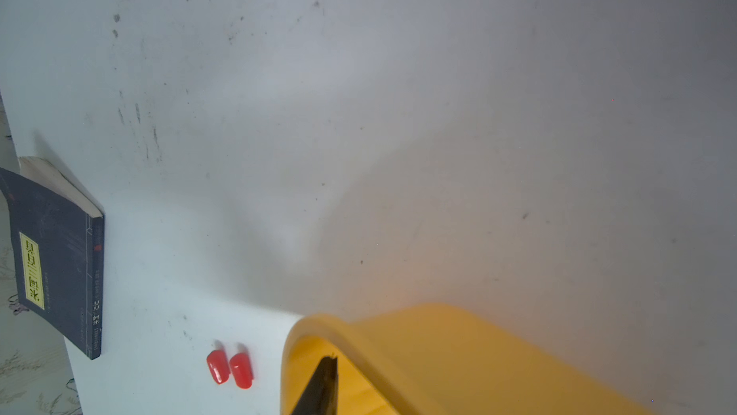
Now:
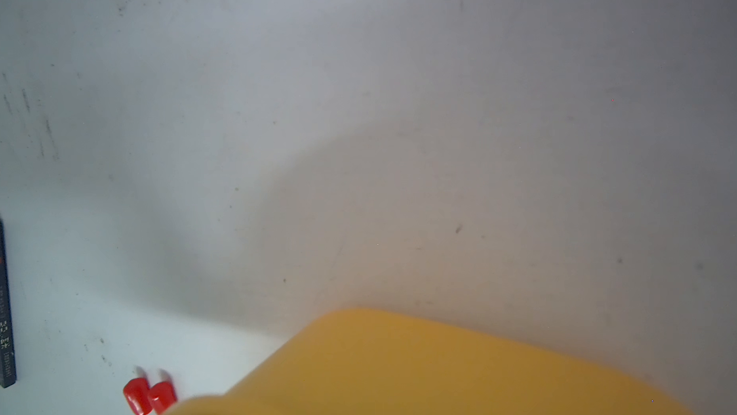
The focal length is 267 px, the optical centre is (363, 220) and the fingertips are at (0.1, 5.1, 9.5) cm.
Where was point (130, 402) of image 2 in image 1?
[212, 370]
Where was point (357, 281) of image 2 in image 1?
[429, 263]
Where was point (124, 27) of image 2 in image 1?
[232, 54]
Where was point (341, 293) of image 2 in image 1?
[413, 274]
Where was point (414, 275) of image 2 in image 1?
[482, 256]
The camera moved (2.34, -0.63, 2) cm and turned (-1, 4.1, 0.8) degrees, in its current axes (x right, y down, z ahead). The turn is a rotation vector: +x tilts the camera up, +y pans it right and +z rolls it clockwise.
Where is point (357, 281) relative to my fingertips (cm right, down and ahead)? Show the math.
Match in image 1: (429, 263)
Lens distortion: small
Without the rotation = (429, 263) rotated by (1, -4.1, -0.8) degrees = (409, 257)
Parallax in x = 409 - 357 = 52 px
Pixels from centre = 409 - 363 = 46 px
Depth = (focal length * move right - pixels from centre * move ahead) / parallax = (267 * 2.34 - 46 * 2) / 52 = (624.78 - 92) / 52 = 532.78 / 52 = 10.2 cm
Right of the camera = (x - centre x) * depth / focal length = (357 - 363) * 10.2 / 267 = -0.2 cm
Down from the camera = (y - centre y) * depth / focal length = (281 - 220) * 10.2 / 267 = 2.3 cm
From the fingertips = (right, down, depth) - fingertips = (-0.2, 2.3, 10.2) - (0.1, 5.1, 9.5) = (-0.3, -2.8, 0.7) cm
Between the fingers? no
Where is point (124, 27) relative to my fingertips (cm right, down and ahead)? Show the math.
Match in image 1: (232, 54)
Lens distortion: small
Without the rotation = (232, 54) rotated by (1, -4.1, -0.8) degrees = (203, 43)
Parallax in x = 203 - 124 = 79 px
Pixels from centre = 203 - 363 = -160 px
Depth = (focal length * move right - pixels from centre * move ahead) / parallax = (267 * 2.34 - (-160) * 2) / 79 = (624.78 - (-320)) / 79 = 944.78 / 79 = 12.0 cm
Right of the camera ≈ -10.8 cm
Down from the camera ≈ -8.1 cm
From the fingertips = (right, down, depth) - fingertips = (-10.8, -8.1, 12.0) - (0.1, 5.1, 9.5) = (-10.9, -13.2, 2.5) cm
Between the fingers? no
